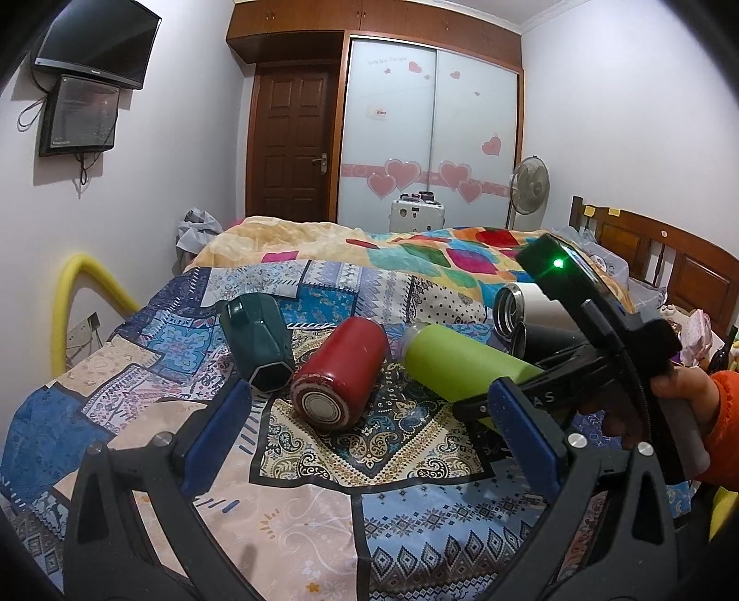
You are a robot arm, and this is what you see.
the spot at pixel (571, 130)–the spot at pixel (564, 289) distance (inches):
82.3
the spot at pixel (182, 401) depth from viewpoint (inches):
8.3
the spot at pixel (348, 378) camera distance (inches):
8.0
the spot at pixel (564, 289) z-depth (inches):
5.3
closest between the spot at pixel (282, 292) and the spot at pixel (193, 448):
spot at pixel (193, 448)
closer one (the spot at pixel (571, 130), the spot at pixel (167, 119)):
spot at pixel (167, 119)
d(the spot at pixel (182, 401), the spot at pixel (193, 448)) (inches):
7.9
